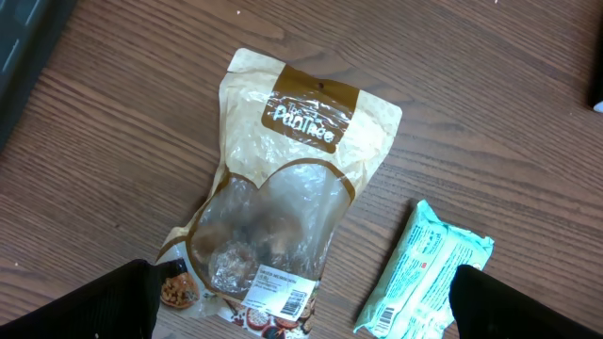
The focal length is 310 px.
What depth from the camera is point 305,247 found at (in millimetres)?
246

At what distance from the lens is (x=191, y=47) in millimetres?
266

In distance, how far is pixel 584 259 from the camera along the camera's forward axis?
0.962 ft

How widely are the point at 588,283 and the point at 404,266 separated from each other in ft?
0.65

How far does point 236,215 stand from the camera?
9.23 inches

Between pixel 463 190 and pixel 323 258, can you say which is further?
pixel 463 190

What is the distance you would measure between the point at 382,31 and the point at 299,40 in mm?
77

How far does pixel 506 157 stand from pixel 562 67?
0.10 meters

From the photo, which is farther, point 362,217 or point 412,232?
point 362,217

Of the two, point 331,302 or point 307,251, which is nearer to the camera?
point 307,251

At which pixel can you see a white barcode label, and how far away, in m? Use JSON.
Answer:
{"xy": [282, 297], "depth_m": 0.237}

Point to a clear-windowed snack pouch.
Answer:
(283, 188)

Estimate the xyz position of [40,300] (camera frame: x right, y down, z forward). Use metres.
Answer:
(-0.223, 0.111, 0.258)

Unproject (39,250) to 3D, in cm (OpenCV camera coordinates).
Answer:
(-22.4, 6.9, 25.7)

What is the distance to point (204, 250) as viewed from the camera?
231 millimetres

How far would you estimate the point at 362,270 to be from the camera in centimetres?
27.8

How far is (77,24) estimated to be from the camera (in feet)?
0.85

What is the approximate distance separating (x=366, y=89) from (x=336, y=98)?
0.123 ft

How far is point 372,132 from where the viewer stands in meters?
0.26
